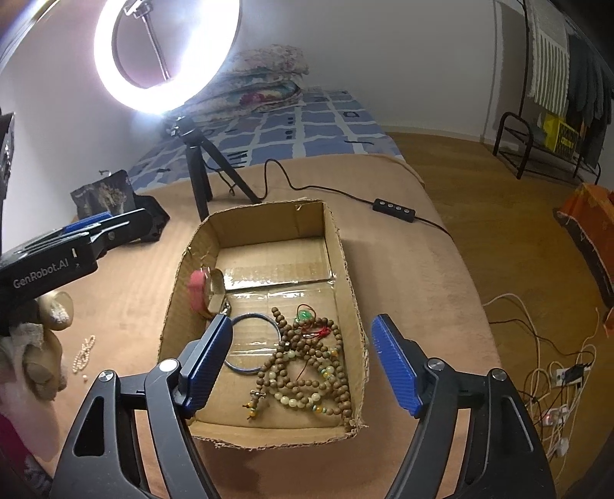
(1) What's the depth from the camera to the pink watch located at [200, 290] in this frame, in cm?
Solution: About 21.9cm.
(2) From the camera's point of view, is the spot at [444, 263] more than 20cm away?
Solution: Yep.
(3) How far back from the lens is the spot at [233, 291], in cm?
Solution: About 27.8cm.
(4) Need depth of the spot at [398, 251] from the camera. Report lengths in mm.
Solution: About 301mm.
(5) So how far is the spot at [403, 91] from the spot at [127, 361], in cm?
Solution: About 177.1cm.
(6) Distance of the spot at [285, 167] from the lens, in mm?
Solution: About 483mm.
